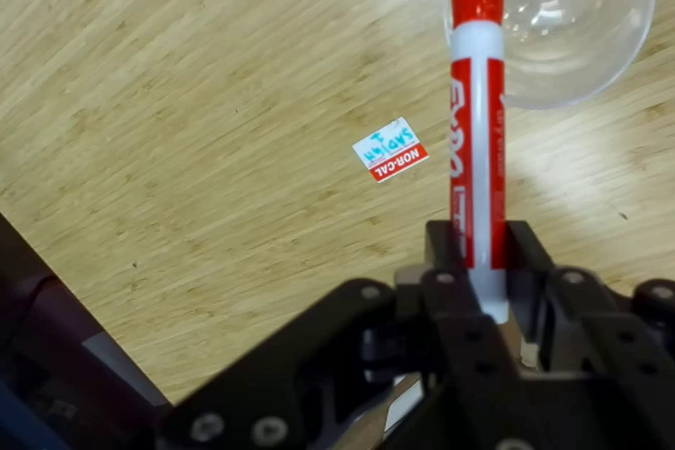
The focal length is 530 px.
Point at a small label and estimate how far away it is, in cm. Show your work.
Location: (390, 153)
Edges: (377, 130), (401, 170)
Apparent size = sqrt((401 - 377)**2 + (170 - 130)**2) = 47 px
Real size ~ 3.7 cm
Distance from the camera = focal length * real size / apparent size = 530 * 3.7 / 47 = 41.7 cm
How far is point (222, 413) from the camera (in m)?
0.09
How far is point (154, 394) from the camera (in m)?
1.04
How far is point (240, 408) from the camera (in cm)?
8.6
